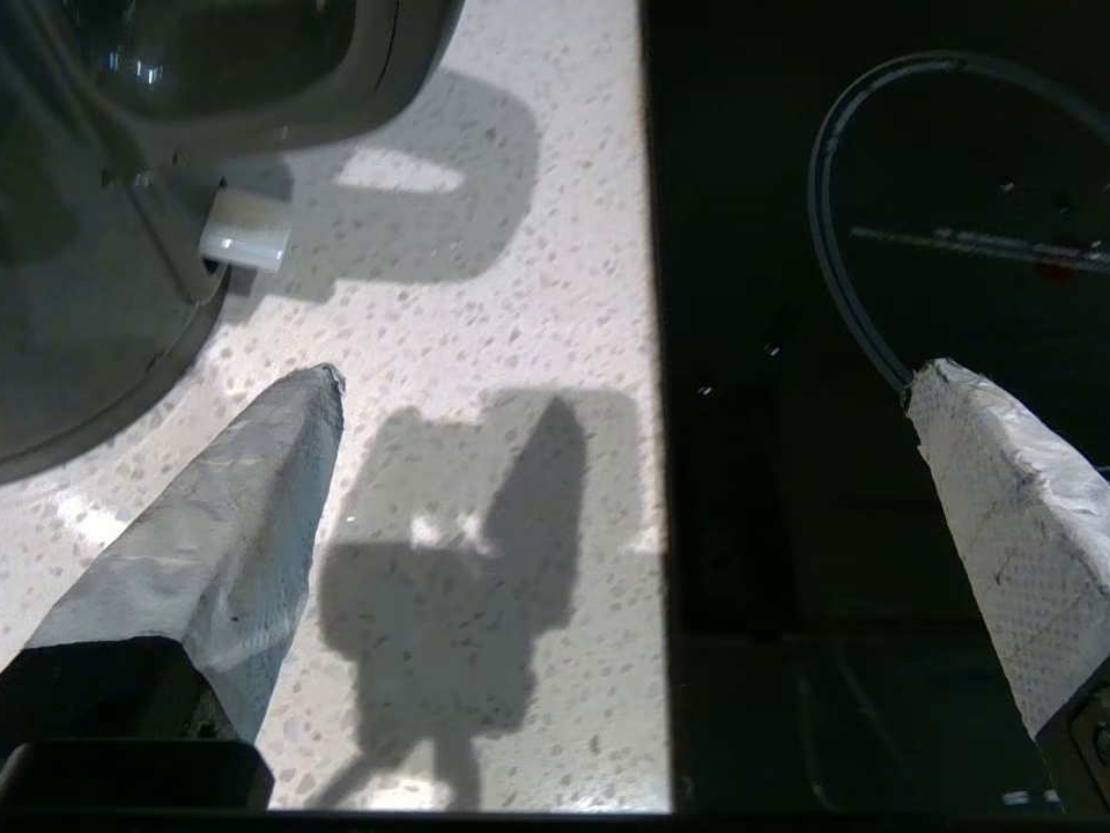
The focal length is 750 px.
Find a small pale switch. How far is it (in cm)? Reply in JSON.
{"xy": [246, 230], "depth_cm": 17.3}
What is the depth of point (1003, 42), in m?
0.344
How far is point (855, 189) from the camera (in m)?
0.288
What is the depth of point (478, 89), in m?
0.261
